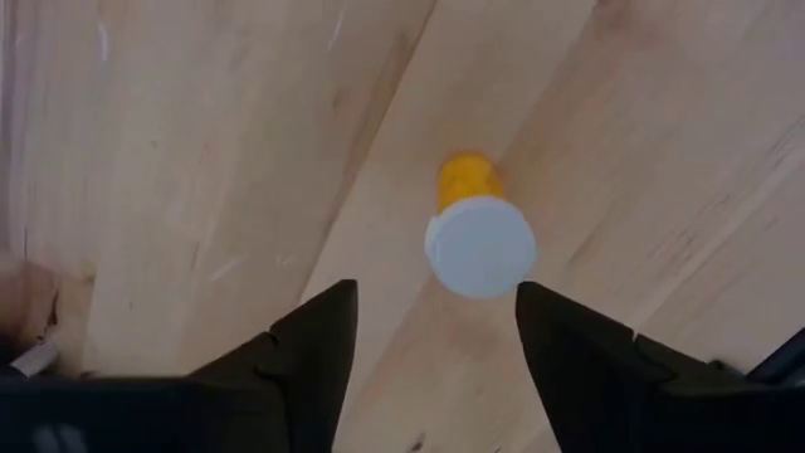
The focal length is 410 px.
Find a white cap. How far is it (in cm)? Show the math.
Location: (484, 274)
Endpoints: (458, 202), (503, 292)
Span in the image = sqrt((503 - 458)^2 + (292 - 202)^2) = 101 px
Real span ≈ 2.8 cm
Distance from the camera = focal length * real span / span in the image = 410 * 2.8 / 101 = 11.4 cm
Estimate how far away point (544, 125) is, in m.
0.17
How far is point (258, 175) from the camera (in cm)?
17.6
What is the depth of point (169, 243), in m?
0.19
